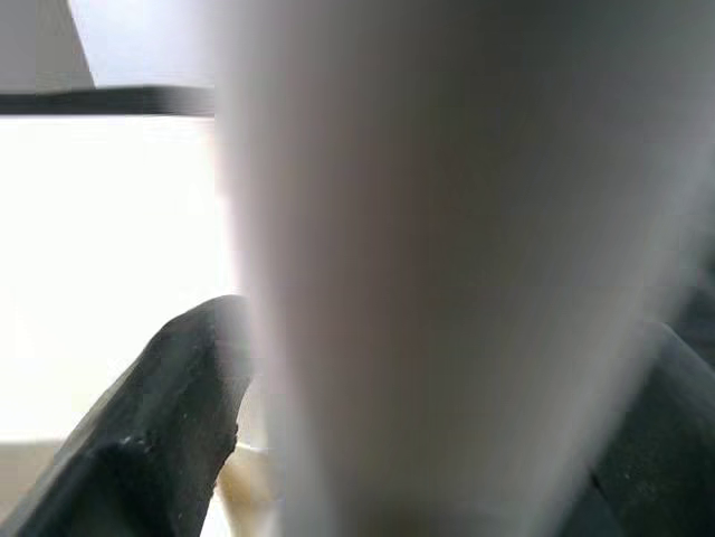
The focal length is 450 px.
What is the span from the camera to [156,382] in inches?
2.46

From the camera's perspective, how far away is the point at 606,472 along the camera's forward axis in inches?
2.86

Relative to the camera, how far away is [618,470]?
7.1 cm

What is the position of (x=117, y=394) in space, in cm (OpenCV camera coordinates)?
(-3.2, 1.8, 6.1)

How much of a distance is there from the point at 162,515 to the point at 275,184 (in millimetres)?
48

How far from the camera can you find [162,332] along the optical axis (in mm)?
73

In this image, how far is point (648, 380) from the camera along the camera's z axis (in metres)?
0.07

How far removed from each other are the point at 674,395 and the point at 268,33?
0.08 m

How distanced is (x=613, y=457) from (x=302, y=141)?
0.223 feet

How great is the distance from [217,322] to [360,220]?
0.104 feet

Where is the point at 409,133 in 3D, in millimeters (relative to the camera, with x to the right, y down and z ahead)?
(6, -15, 51)

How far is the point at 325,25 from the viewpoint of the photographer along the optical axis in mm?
54

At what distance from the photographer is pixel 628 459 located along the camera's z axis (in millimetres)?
69

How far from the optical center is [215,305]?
7.5 centimetres

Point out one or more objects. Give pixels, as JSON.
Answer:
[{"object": "blurred leg", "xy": [446, 269]}]
